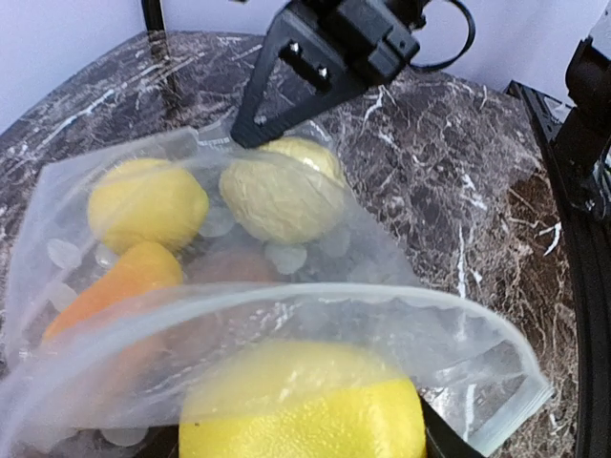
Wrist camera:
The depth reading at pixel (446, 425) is 2.9 inches.
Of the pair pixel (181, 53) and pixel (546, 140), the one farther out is pixel (181, 53).
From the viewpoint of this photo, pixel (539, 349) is 7.0 inches away.
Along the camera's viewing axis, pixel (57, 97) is 14.6 inches out.
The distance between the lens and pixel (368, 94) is 14.2 inches.
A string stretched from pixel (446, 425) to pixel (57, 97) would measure 22.0 inches.
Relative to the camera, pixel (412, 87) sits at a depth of 15.1 inches.
